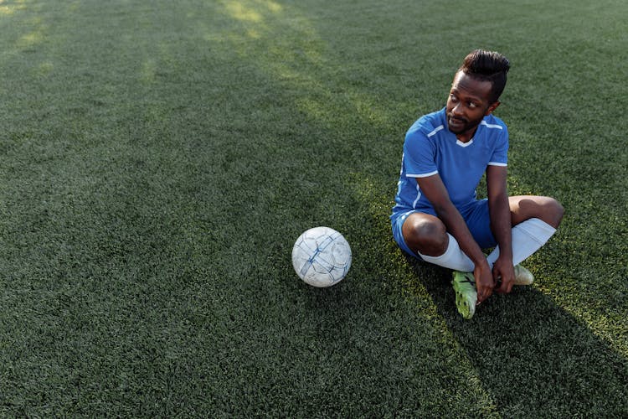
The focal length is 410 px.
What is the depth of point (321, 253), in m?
1.93
